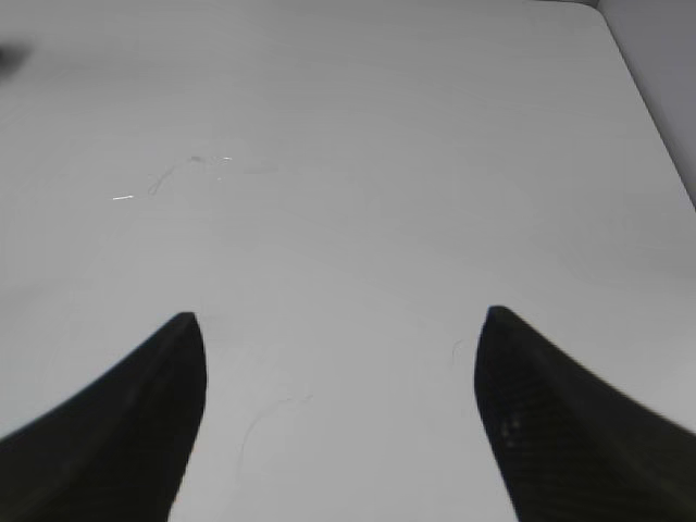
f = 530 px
The surface at (214, 469) is at a depth of 0.298 m.
The surface at (145, 153) sits 0.443 m from the camera.
The estimated depth of the surface at (62, 259) from the camera is 0.378 m.
The surface at (613, 108) is at a depth of 0.495 m.
Measured point to point, the surface at (613, 108) and the surface at (145, 153) are 0.418 m apart.
The scene depth at the surface at (384, 372) is 0.335 m.
